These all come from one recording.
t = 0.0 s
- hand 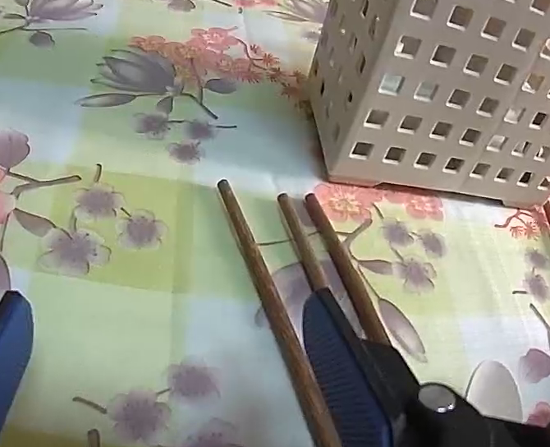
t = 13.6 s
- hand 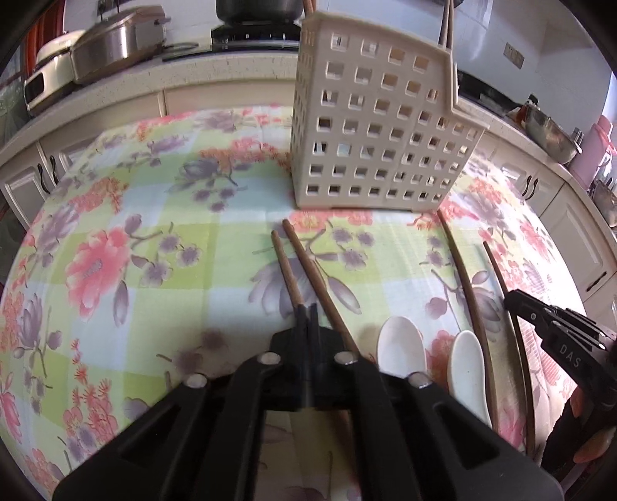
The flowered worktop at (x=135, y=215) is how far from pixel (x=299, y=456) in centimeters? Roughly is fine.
22

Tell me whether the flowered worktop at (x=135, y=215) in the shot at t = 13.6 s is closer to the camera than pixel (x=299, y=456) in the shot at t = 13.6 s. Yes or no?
No

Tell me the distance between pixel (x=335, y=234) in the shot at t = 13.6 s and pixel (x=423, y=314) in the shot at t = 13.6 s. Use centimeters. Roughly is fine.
9

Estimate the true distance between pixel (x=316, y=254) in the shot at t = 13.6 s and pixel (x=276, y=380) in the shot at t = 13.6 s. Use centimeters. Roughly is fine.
10

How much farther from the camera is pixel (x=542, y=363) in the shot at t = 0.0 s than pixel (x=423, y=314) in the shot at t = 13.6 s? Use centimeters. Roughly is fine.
5

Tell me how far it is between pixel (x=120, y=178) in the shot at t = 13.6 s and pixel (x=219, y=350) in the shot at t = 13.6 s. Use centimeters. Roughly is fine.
23

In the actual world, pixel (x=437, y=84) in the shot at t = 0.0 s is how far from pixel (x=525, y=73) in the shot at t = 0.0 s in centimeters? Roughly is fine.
4

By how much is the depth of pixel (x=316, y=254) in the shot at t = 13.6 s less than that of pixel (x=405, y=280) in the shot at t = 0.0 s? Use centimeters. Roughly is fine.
4

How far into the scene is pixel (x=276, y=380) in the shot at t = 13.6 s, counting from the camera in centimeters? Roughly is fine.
7

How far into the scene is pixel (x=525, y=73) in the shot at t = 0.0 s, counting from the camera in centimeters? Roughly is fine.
20

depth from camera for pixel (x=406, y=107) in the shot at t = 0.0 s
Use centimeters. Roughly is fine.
21

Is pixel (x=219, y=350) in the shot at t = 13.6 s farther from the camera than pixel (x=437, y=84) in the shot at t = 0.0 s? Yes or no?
No

